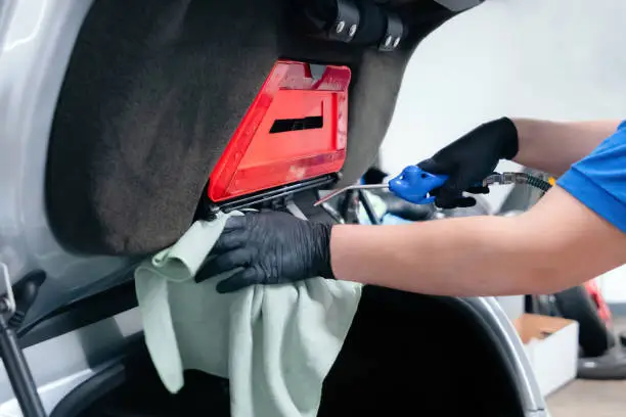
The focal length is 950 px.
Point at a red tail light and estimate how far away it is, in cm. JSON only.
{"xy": [286, 132], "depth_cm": 117.4}
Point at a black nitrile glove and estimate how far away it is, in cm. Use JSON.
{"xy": [269, 250], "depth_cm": 109.0}
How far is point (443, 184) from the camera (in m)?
1.357
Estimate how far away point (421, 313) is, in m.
1.351
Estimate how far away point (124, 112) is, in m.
0.928
